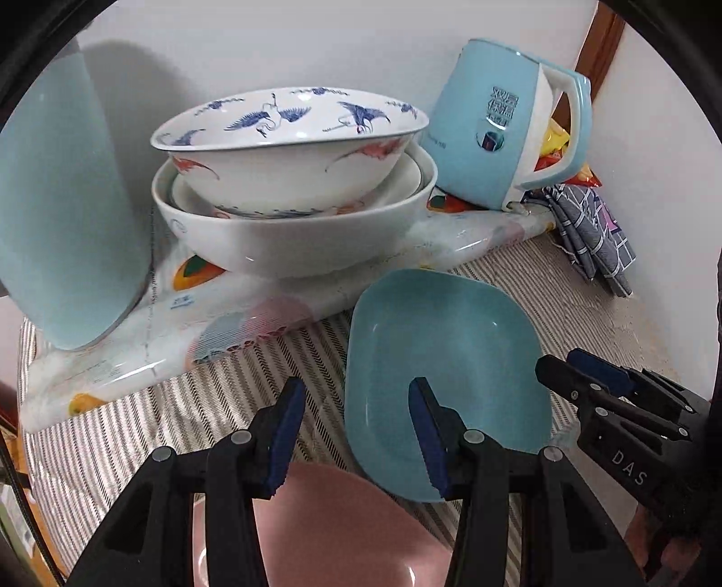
Q: distance from camera to the spot at pixel (291, 256), in cm? No need to be exact. Digits only.
A: 13
Q: Find the crane-patterned bowl. Give the pixel, then the depth in cm. If it isn't there, say "absent".
A: (289, 149), 10 cm
Q: Give me the range from the camera to the spot at pixel (316, 198). Answer in cm. No need to be exact. Digits only.
A: 12
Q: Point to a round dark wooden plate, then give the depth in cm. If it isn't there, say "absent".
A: absent
Q: Guess how far the rolled printed sheet at (216, 329) is from the lens. Answer in cm. No need to be exact. Digits only. If it isn't there, say "absent".
A: 14
